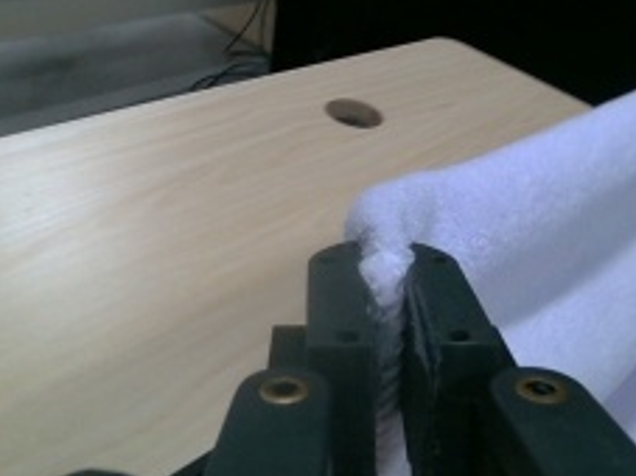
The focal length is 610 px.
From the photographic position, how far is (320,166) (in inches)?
17.24

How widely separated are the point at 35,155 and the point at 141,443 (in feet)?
0.732

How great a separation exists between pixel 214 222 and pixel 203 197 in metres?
0.026

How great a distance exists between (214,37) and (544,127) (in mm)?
1836

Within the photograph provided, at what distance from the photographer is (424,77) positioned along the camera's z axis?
598 millimetres

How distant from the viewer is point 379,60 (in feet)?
2.004

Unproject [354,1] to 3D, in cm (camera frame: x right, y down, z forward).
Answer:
(8.1, -52.4, 136.0)

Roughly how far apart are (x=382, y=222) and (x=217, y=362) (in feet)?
0.642

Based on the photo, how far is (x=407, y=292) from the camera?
0.309ft

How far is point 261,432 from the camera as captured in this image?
0.205 feet

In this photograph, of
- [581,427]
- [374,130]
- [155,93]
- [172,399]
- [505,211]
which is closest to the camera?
[581,427]

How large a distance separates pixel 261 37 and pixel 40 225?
2.025 m

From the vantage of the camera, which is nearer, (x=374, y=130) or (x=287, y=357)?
(x=287, y=357)

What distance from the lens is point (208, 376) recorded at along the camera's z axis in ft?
0.921

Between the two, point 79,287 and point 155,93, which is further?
point 155,93

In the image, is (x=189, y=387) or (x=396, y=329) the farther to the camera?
(x=189, y=387)

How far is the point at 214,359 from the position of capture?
0.289 metres

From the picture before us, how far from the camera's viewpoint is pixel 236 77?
6.520 ft

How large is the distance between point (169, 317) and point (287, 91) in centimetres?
27.9

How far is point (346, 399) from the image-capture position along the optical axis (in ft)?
0.252

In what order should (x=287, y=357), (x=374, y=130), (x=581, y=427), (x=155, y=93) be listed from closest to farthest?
(x=581, y=427)
(x=287, y=357)
(x=374, y=130)
(x=155, y=93)

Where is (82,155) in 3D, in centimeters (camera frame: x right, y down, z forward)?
(-15.3, -5.4, 39.8)

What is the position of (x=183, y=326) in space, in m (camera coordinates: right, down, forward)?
(-0.067, 0.044, 0.301)
